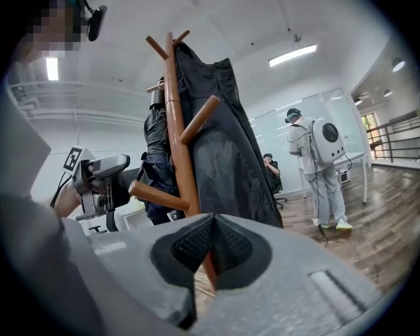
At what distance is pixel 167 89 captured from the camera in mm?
183

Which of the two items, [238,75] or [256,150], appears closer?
[256,150]

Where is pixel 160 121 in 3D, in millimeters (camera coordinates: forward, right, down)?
(185, -109, -92)

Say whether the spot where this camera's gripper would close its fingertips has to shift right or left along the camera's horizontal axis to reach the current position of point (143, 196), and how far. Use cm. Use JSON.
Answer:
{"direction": "left", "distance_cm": 7.3}

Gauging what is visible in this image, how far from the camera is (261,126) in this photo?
9.219 ft

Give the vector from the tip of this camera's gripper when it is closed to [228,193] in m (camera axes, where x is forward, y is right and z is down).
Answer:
(0.042, 0.031, -0.011)

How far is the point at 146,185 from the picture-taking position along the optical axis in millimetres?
105

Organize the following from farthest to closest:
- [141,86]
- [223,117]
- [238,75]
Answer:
1. [238,75]
2. [141,86]
3. [223,117]

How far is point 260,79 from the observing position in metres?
2.38

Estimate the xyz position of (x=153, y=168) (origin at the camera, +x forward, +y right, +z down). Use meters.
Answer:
(0.165, -0.106, 0.005)

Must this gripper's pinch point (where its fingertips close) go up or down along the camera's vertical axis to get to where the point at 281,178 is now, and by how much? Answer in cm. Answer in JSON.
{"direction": "down", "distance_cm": 33.0}

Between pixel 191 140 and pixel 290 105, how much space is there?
345.1 cm

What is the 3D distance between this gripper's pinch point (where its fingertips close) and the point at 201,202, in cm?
5.3

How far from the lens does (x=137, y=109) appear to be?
7.354 ft

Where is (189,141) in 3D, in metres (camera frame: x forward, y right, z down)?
(0.173, -0.041, -0.043)

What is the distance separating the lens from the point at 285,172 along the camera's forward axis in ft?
8.09

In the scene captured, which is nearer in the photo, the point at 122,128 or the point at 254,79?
the point at 122,128

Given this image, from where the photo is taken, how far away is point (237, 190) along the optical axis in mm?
150

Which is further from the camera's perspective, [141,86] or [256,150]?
[141,86]

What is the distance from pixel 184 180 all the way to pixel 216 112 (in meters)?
0.14

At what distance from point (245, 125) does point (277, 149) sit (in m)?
3.01

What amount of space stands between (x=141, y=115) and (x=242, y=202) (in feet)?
11.64

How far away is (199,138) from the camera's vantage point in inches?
6.78

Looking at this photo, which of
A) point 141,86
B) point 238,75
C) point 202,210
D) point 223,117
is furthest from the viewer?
point 238,75

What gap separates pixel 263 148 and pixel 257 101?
155.9 centimetres

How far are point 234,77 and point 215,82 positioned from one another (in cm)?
4.8

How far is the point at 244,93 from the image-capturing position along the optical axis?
111.47 inches
